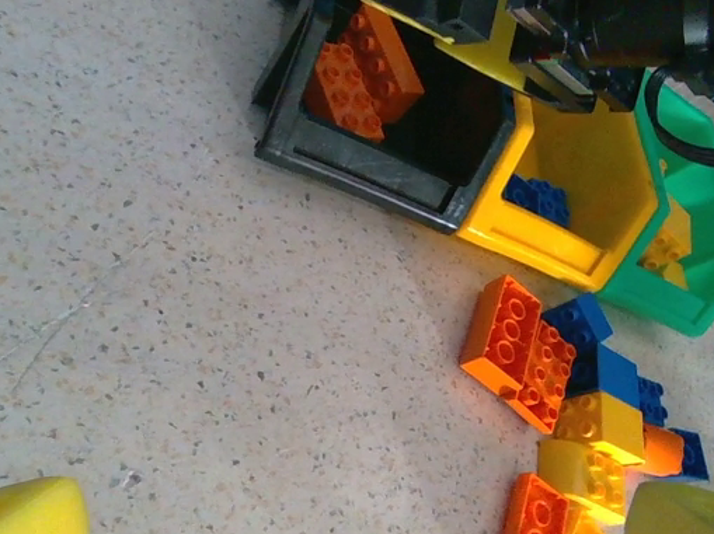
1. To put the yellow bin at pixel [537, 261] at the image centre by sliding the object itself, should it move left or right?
left
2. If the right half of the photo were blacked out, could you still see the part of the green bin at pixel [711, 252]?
no
